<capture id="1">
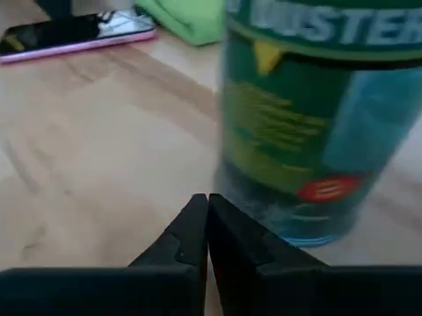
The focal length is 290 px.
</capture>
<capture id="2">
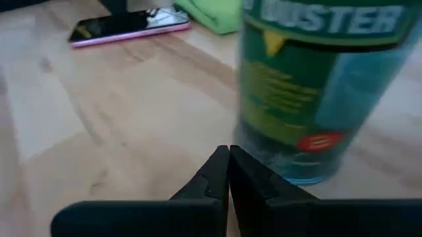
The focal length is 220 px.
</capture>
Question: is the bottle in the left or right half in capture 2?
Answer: right

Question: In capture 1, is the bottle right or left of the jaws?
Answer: right

